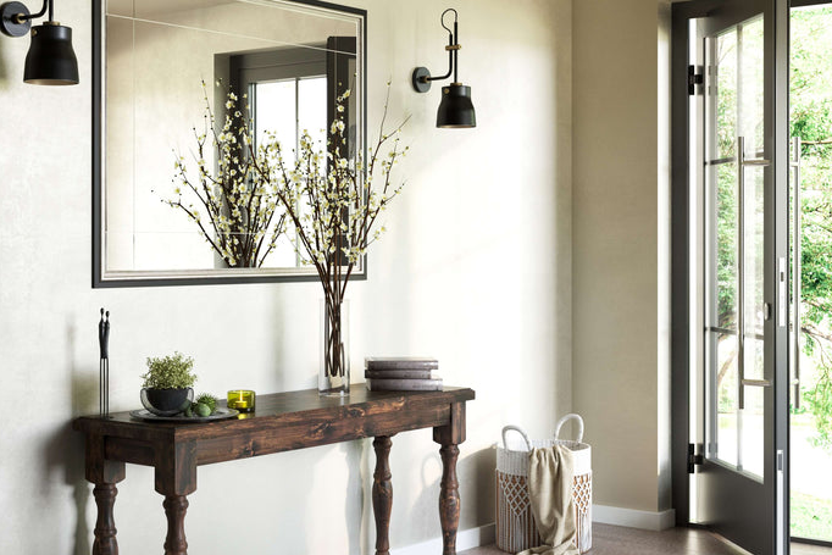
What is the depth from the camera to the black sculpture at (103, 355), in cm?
361.7
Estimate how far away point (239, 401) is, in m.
3.74
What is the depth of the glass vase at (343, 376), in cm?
432.8
